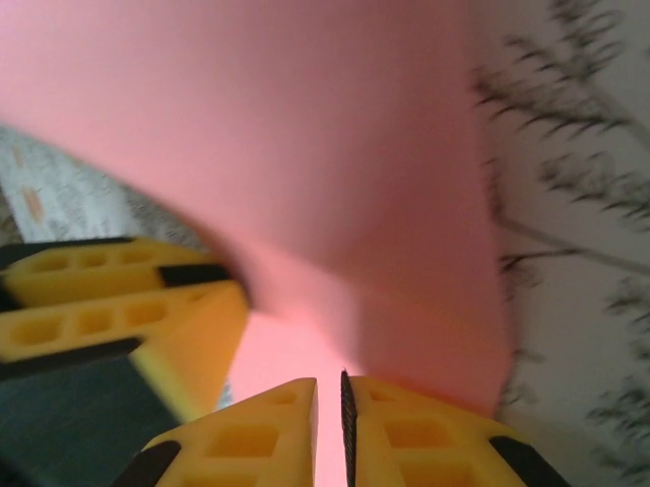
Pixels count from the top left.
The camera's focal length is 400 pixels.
1. How much distance separates the camera from the spot at (471, 139)?
6.1 centimeters.
2. Which has more distance from the camera: the spot at (10, 216) or the spot at (208, 268)?
The spot at (10, 216).
3. Distance to the spot at (331, 410) exceeds distance to the spot at (317, 18) by how much?
4.6 centimeters.
4. Can you tell if the spot at (175, 258) is closer to the camera than the spot at (55, 471)?
No.
5. How much is the distance from the spot at (55, 471) to the spot at (471, 139)?
11.2 centimeters.
6. distance the spot at (175, 258) and the spot at (317, 18)
8.7 centimeters.
